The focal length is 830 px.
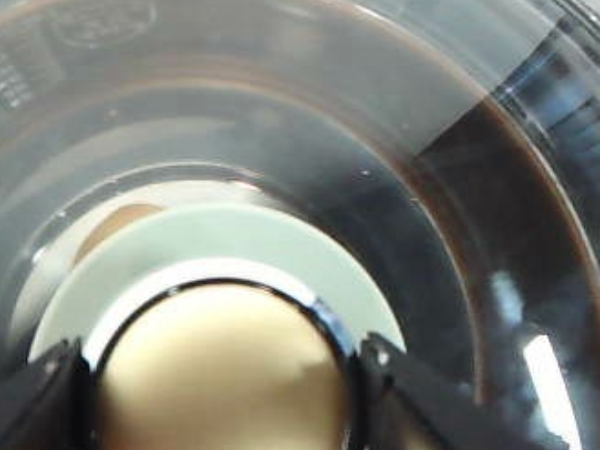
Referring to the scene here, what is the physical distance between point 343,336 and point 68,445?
0.051 meters

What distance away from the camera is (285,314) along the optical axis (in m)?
0.145

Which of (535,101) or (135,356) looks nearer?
(135,356)

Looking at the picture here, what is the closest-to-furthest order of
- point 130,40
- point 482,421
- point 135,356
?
point 482,421
point 135,356
point 130,40

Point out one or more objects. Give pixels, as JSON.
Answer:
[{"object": "potato", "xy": [112, 230]}]

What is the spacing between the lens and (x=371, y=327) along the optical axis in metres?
0.166

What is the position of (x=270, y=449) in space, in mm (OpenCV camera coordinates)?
(-5, 38, 144)

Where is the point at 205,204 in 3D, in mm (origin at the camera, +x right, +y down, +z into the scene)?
(-18, -4, 158)

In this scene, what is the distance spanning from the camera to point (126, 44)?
0.209 metres

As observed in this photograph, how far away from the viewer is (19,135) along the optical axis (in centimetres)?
21.1

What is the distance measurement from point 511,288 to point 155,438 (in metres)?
0.122

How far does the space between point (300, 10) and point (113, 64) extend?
50mm

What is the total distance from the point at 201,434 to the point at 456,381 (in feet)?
0.158

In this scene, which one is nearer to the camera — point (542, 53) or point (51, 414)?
point (51, 414)

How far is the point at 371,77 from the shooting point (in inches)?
8.80

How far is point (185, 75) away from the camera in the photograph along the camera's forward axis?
0.713 ft

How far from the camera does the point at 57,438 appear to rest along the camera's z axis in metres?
0.136

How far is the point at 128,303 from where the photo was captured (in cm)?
14.5
